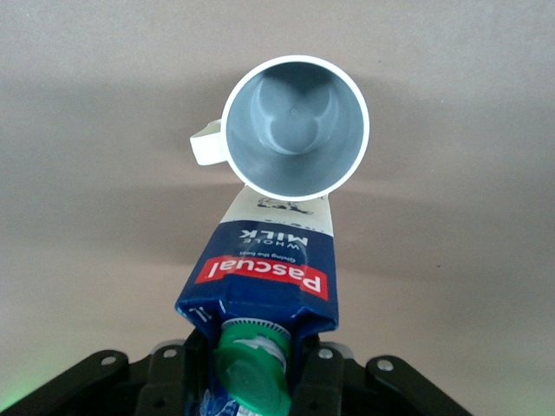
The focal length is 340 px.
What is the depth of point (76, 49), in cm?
26.2
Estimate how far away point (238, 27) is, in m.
0.250
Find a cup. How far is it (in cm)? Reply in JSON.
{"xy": [295, 122], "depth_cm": 27.3}
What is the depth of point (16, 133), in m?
0.292
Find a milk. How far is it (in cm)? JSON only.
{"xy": [264, 261], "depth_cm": 14.1}
